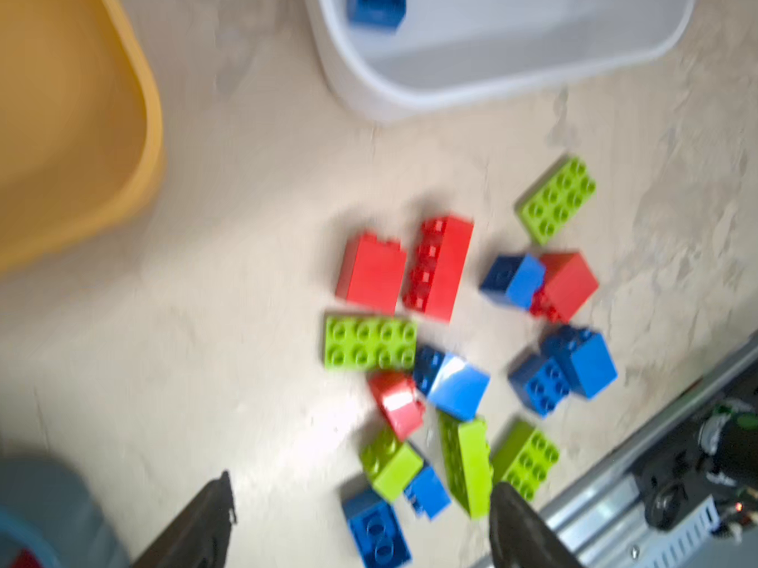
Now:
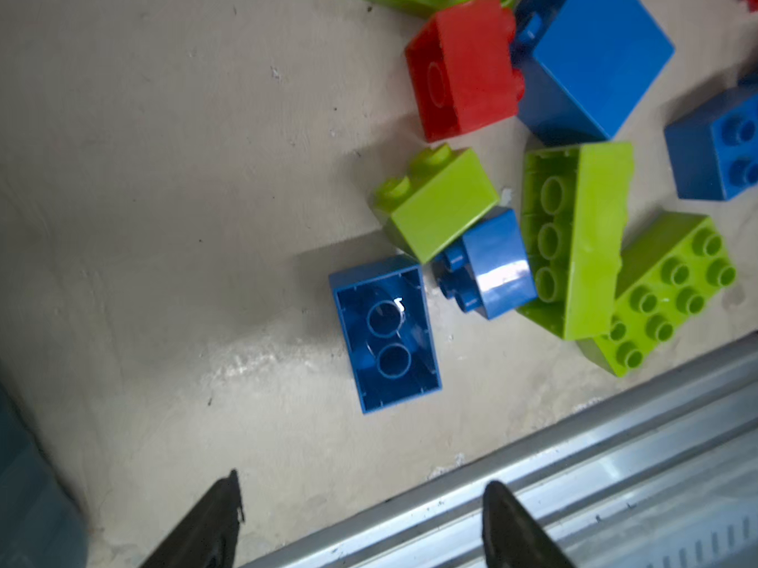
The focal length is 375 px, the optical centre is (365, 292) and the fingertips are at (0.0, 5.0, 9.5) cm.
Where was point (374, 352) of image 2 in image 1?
[372, 550]
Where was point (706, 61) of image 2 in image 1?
[520, 341]
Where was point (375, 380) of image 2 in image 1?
[375, 565]
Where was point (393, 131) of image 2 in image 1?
[368, 418]
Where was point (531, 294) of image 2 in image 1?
[451, 500]
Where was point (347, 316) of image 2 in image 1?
[356, 533]
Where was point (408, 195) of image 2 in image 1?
[379, 473]
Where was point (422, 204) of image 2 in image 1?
[386, 477]
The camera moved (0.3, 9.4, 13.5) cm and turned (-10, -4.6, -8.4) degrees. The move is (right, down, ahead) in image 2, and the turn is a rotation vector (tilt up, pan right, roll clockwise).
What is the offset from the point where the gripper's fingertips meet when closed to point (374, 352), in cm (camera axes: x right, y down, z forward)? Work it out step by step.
In image 1: (372, 550)
Lens distortion: small, but non-square pixels can throw off triangulation
Estimated depth ≈ 13.9 cm
Right of the camera = (x - centre x) × depth / focal length = (374 - 365) × 13.9 / 375 = 0.3 cm
Down from the camera = (y - centre y) × depth / focal length = (352 - 292) × 13.9 / 375 = 2.2 cm
From the fingertips = (right, down, depth) - fingertips = (0.3, 2.2, 13.9) - (0.0, 5.0, 9.5) = (0.3, -2.8, 4.4) cm
Would closing now pinch that exact spot? no
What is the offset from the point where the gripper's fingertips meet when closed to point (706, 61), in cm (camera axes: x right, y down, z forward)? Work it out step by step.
In image 1: (520, 341)
Lens distortion: small, but non-square pixels can throw off triangulation
Estimated depth ≈ 15.1 cm
Right of the camera ≈ 13.8 cm
Down from the camera ≈ -8.8 cm
From the fingertips = (right, down, depth) - fingertips = (13.8, -8.8, 15.1) - (0.0, 5.0, 9.5) = (13.8, -13.8, 5.6) cm
Would closing now pinch that exact spot? no
